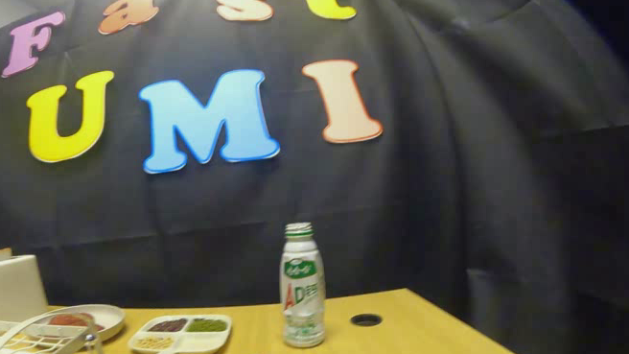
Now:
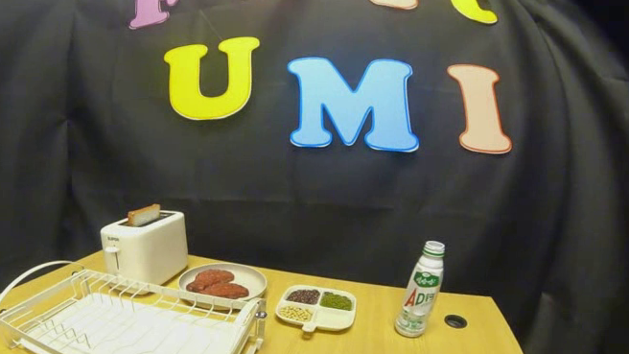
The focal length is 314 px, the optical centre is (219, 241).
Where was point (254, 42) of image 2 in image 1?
[109, 75]
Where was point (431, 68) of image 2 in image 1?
[286, 71]
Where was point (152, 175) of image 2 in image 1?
[16, 226]
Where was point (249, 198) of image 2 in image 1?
[108, 235]
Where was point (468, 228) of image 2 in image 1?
[353, 223]
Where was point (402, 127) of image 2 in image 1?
[259, 134]
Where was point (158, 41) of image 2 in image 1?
[25, 87]
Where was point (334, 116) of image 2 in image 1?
[186, 136]
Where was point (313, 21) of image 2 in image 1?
[167, 47]
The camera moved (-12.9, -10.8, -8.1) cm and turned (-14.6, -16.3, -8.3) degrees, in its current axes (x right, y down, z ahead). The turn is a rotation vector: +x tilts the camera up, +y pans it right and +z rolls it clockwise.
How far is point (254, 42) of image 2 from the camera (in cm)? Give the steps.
In image 1: (109, 75)
Lens distortion: too large to triangulate
Estimated depth ≈ 73.4 cm
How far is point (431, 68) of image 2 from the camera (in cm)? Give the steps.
In image 1: (286, 71)
Lens distortion: too large to triangulate
Estimated depth ≈ 57.1 cm
